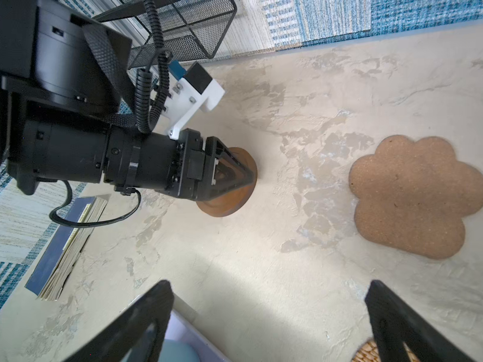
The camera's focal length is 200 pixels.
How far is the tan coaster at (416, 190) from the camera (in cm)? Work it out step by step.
Actual size ≈ 12.2 cm
Opposite edges: (399, 249), (431, 137)
Apparent size = √((431 − 399)² + (249 − 137)²) = 116 px
Distance = focal length × actual size / apparent size = 200 × 12.2 / 116 = 21.0 cm
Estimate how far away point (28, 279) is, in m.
0.421
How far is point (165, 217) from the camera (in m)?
0.347
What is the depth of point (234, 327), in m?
0.226
